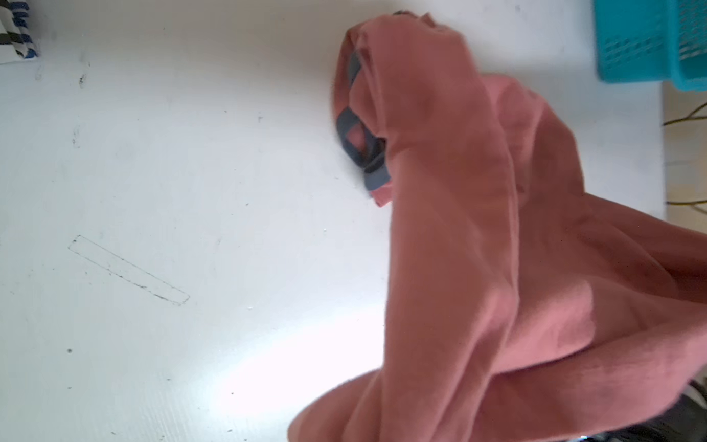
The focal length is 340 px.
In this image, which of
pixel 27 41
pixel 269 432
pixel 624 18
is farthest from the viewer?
pixel 624 18

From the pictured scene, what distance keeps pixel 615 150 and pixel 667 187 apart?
0.729 feet

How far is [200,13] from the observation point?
0.30 metres

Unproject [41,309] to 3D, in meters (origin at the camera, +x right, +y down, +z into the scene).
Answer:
(-0.233, 0.063, 0.263)

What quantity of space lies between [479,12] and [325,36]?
0.20 m

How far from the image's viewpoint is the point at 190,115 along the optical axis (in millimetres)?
296

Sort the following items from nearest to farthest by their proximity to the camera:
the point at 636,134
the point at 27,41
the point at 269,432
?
the point at 27,41 < the point at 269,432 < the point at 636,134

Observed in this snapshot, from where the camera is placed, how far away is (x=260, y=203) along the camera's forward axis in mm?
320

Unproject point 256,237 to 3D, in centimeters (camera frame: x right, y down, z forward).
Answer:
(-8.8, 1.5, 31.9)

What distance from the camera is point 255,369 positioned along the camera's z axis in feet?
1.06

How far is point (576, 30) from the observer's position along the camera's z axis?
0.47 m

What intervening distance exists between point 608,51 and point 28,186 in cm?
65.8

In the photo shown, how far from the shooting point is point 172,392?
29.7cm

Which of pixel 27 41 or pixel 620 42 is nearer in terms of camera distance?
pixel 27 41

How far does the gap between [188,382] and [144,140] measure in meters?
0.20

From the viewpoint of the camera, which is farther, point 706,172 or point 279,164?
point 706,172

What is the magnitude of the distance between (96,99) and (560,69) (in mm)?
525

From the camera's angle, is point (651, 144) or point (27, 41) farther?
point (651, 144)

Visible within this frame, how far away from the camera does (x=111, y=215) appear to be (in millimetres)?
278

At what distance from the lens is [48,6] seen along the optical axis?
26.0 centimetres

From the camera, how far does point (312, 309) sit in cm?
34.1

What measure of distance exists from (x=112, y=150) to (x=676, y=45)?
587 millimetres

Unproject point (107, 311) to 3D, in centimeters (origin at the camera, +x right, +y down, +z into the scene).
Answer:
(-19.6, 6.9, 27.9)
